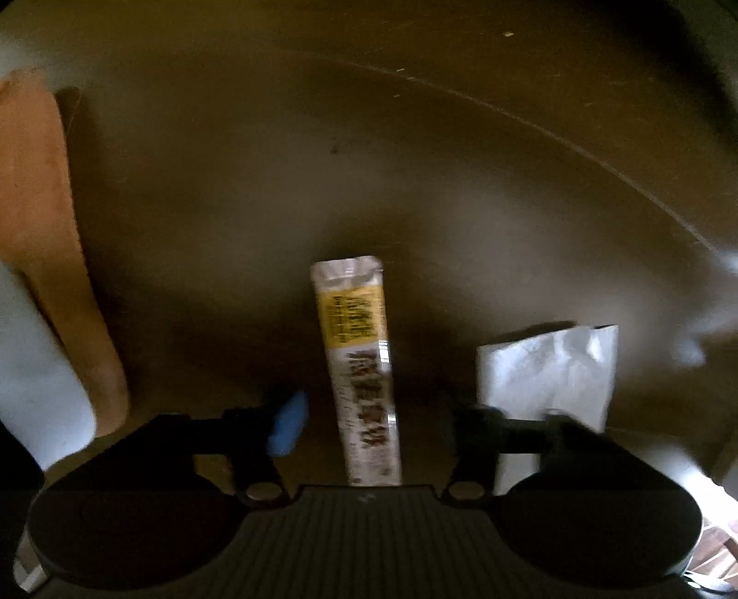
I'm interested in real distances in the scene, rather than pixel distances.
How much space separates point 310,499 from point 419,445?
0.298 feet

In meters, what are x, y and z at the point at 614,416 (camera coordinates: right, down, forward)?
(0.137, 0.062, 0.147)

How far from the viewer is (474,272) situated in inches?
4.97

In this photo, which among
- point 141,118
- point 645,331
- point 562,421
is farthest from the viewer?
point 645,331

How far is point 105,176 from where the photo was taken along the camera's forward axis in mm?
109

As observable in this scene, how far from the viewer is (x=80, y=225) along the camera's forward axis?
0.114 m

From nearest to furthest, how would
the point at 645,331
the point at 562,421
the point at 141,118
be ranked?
the point at 562,421 < the point at 141,118 < the point at 645,331

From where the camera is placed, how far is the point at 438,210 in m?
0.121

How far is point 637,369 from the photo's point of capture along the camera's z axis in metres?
0.141

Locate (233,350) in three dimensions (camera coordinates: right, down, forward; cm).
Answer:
(-5.3, 1.8, 12.8)

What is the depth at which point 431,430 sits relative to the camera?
5.50 inches

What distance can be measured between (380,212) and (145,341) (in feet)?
0.368

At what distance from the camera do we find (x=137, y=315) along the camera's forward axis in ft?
0.404

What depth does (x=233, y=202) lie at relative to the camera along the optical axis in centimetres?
11.6

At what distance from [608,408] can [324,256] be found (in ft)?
0.537

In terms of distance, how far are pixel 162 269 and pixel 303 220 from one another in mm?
61

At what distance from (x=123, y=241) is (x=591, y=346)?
21.4 cm

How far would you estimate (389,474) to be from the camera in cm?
13.7

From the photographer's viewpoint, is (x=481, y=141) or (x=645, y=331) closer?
(x=481, y=141)

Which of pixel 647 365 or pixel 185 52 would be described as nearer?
pixel 185 52

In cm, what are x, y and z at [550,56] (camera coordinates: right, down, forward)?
(8.3, -11.2, 10.8)

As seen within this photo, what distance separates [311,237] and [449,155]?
0.196ft

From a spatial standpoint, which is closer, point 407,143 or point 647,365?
point 407,143
